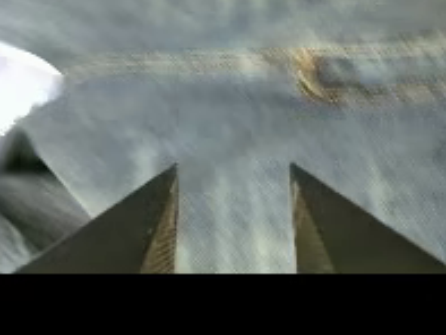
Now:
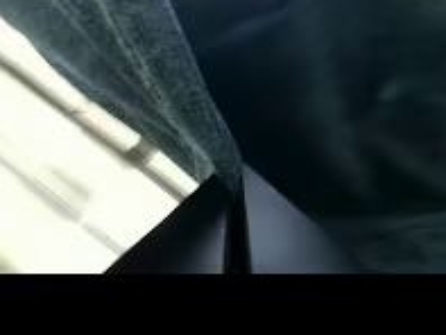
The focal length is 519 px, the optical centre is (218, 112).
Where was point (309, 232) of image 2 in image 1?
on the gripper
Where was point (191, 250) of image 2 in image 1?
on the gripper
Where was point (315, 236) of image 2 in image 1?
on the gripper
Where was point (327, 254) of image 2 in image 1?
on the gripper
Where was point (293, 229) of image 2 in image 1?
on the gripper
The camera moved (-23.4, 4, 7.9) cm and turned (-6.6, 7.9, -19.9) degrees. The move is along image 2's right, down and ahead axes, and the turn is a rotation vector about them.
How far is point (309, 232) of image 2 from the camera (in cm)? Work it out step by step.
In image 1: it moves with the camera, so can't triangulate
Depth: about 11.7 cm
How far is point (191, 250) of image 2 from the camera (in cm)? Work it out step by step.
In image 1: it moves with the camera, so can't triangulate
Depth: about 10.8 cm
